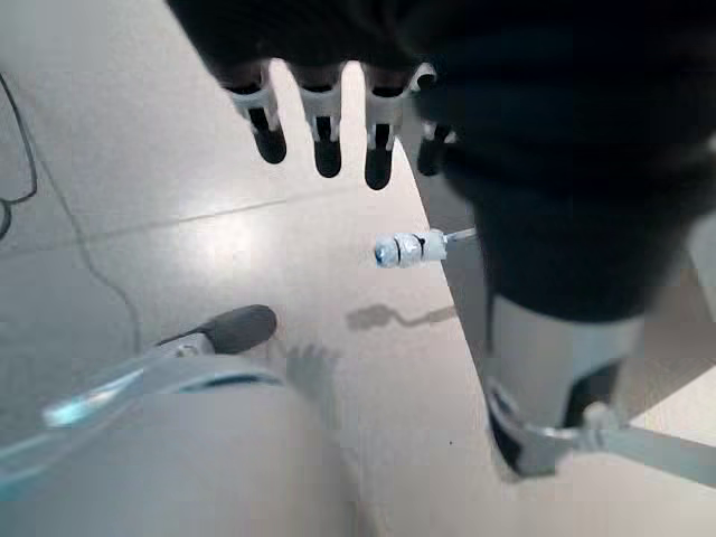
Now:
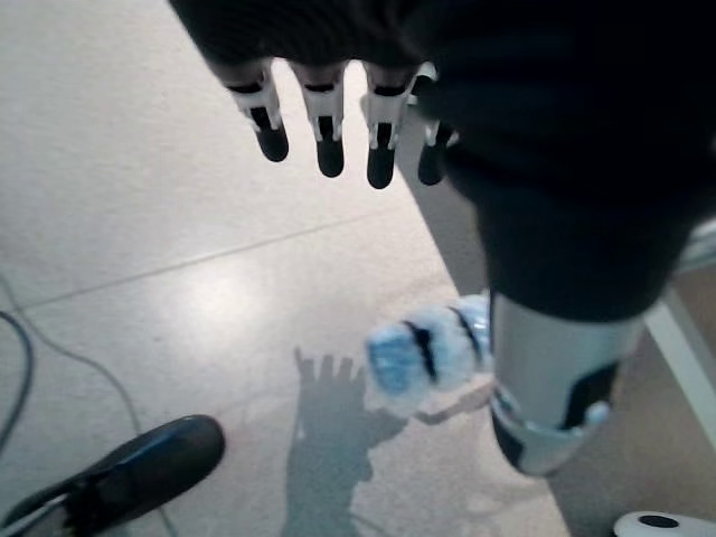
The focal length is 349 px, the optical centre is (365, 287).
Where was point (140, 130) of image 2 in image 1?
[218, 104]
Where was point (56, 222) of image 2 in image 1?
[167, 174]
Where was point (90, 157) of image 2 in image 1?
[184, 124]
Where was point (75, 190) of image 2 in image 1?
[177, 151]
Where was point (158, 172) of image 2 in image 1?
[233, 139]
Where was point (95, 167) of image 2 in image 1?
[189, 133]
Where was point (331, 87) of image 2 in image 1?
on the gripper
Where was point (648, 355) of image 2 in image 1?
hidden
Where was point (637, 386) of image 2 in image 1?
hidden
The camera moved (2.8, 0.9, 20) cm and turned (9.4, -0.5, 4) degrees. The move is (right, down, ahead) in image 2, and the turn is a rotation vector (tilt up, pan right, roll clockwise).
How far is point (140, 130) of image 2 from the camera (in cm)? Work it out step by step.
Same point in image 1: (218, 104)
Lens distortion: small
Corrected for the turn = (218, 104) rotated by (-9.4, 0.5, -4) degrees = (221, 182)
Shift in x = 221 - 140 = 81 px
Pixels from centre = 221 - 365 = -144 px
Depth = (focal length * move right - pixels from centre * move ahead) / shift = (349 * 2.8 - (-144) * 20) / 81 = (977.2 - (-2880)) / 81 = 3857.2 / 81 = 47.6 cm
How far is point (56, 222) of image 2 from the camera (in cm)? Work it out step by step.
Same point in image 1: (167, 174)
Lens distortion: small
Corrected for the turn = (167, 174) rotated by (-9.4, 0.5, -4) degrees = (173, 248)
Shift in x = 173 - 56 = 117 px
Pixels from centre = 173 - 365 = -192 px
Depth = (focal length * move right - pixels from centre * move ahead) / shift = (349 * 2.8 - (-192) * 20) / 117 = (977.2 - (-3840)) / 117 = 4817.2 / 117 = 41.2 cm
